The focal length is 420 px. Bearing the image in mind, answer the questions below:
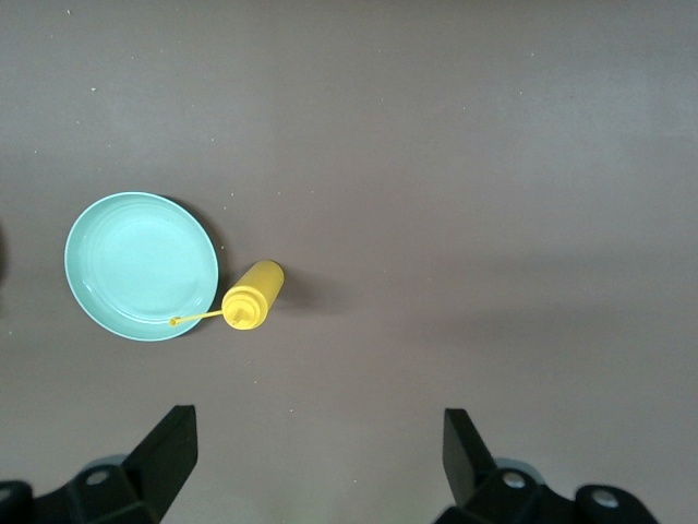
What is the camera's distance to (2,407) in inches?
24.06

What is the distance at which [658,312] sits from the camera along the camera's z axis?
58.5cm

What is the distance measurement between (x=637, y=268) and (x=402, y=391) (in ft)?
1.199

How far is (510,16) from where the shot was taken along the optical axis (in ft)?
1.661

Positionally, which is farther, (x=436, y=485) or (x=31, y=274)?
(x=436, y=485)

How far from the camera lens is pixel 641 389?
61.0 cm

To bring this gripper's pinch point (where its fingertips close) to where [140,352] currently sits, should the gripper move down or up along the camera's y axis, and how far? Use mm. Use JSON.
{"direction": "down", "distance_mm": 65}

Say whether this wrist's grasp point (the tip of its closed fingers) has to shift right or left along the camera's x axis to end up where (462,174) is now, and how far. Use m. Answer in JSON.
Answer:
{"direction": "right", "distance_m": 0.154}

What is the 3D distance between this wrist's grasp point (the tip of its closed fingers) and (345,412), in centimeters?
47.9

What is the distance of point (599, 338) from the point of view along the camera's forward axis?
0.593 m

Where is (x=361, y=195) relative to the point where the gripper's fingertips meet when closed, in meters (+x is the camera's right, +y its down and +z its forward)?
(0.023, -0.148, 0.385)

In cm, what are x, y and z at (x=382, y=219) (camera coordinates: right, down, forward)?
(4.0, -5.8, 55.5)

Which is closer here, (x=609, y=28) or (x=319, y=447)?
(x=609, y=28)

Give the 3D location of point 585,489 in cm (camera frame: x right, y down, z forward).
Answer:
(5.6, 5.4, 10.0)

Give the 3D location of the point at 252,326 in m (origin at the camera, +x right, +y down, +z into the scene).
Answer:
(-0.102, 0.064, 0.431)

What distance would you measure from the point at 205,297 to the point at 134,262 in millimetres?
107

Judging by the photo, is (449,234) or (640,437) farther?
(640,437)

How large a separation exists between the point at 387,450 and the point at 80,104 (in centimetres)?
62.9

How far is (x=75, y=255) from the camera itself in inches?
21.44

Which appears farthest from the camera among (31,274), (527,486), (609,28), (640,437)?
(640,437)

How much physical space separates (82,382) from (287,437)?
307 mm

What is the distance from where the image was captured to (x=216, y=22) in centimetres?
50.4

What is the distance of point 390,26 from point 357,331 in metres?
0.391

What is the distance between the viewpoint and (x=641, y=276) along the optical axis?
0.575 meters

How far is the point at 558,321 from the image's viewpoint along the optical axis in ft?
1.927

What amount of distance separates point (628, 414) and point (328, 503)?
47.0 cm

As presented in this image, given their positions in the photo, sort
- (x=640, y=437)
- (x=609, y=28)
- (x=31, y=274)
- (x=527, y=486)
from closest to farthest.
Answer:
(x=527, y=486) < (x=609, y=28) < (x=31, y=274) < (x=640, y=437)
